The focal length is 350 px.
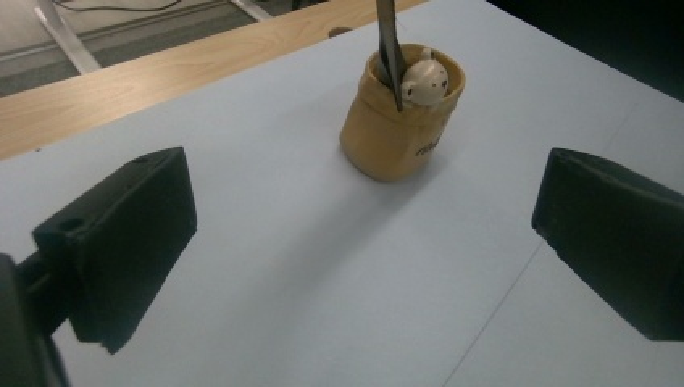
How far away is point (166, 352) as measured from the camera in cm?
18.5

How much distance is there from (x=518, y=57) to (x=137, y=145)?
1.463 ft

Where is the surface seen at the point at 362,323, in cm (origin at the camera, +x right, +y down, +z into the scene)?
(1.2, 7.9, 21.2)

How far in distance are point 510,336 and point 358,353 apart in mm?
100

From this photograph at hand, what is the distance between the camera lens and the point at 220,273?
21.6cm

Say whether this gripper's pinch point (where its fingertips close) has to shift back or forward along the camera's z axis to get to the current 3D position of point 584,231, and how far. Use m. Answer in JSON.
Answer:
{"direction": "back", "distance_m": 0.034}

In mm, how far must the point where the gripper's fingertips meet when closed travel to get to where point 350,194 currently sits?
162

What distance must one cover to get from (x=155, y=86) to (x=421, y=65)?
0.26 metres

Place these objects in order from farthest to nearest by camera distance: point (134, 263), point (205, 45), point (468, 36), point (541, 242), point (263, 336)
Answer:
point (468, 36) > point (205, 45) > point (541, 242) > point (263, 336) > point (134, 263)

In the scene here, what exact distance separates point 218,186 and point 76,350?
4.89 inches

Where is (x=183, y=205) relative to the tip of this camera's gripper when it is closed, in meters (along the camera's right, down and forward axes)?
(-0.042, 0.007, -0.026)

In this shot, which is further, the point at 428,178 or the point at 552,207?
the point at 428,178

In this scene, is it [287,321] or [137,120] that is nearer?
[287,321]

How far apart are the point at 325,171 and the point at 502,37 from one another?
14.16 inches

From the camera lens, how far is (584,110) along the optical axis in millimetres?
396

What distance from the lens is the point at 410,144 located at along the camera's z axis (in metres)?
0.25

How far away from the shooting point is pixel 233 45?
397 millimetres

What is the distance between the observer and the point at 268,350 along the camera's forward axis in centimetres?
19.4

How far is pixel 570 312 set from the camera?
0.24 metres

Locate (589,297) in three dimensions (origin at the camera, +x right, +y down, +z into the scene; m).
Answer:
(0.177, 0.074, 0.248)

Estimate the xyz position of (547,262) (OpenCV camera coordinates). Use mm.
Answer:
(155, 51, 262)

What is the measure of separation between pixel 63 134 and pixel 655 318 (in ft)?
1.21

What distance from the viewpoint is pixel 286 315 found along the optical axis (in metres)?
0.21

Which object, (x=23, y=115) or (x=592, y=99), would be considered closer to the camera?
(x=23, y=115)

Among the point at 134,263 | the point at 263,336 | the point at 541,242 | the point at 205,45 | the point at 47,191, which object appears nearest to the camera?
the point at 134,263

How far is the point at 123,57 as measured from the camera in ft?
4.29

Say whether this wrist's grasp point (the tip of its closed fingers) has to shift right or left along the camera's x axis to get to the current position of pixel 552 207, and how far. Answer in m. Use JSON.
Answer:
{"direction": "right", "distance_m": 0.044}
